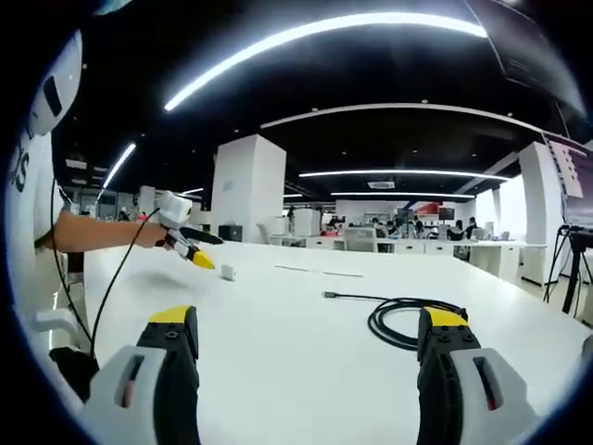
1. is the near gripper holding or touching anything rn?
No, it's empty.
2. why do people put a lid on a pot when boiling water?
It keeps the heat in so the water boils faster.
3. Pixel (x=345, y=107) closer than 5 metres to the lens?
yes
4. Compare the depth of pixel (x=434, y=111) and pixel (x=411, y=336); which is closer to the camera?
pixel (x=411, y=336)
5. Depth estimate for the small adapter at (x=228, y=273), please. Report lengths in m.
0.45 metres
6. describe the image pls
A wide-angle view from a gripper with yellow-tipped fingers over a white table with a coiled black cable, a small white block-like item and thin white sticks, with a person working another yellow-tipped gripper on the left and an open office behind.
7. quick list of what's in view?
Black cable, small white block, thin white sticks, white table, grippers, person's arm, office desks, pillars, ceiling lights, tripod.
